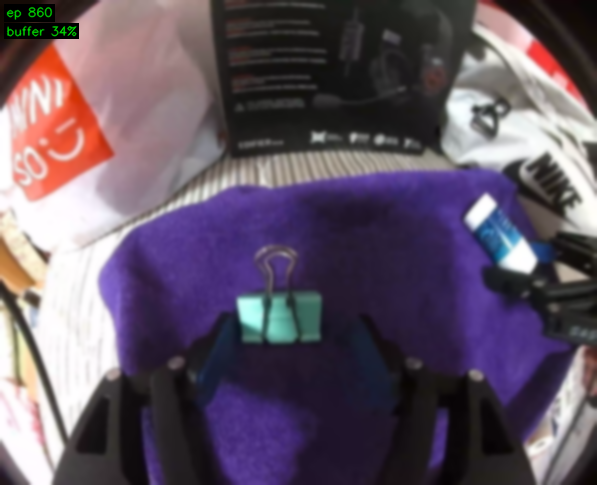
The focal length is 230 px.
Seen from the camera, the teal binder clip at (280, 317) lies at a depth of 11.0 cm.
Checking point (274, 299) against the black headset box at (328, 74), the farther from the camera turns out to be the black headset box at (328, 74).
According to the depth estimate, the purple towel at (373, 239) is 14.9 cm from the camera.
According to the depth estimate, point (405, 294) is 13.2 cm from the camera.
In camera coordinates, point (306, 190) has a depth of 12.8 cm.
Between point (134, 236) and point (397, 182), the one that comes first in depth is point (134, 236).
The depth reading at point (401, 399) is 5.9 cm.
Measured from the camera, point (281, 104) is 15.3 cm away.
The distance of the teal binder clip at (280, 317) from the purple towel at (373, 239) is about 8.3 cm.
